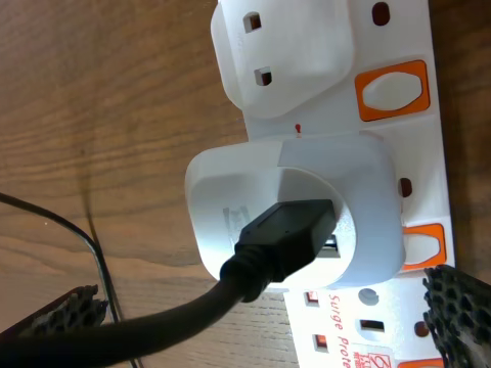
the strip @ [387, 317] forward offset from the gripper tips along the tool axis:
19 millimeters
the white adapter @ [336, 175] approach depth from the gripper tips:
6 millimeters
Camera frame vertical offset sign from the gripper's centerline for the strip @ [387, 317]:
down
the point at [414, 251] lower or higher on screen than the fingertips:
higher
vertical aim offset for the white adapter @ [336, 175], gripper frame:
38 millimeters up
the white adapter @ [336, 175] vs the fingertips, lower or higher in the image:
higher
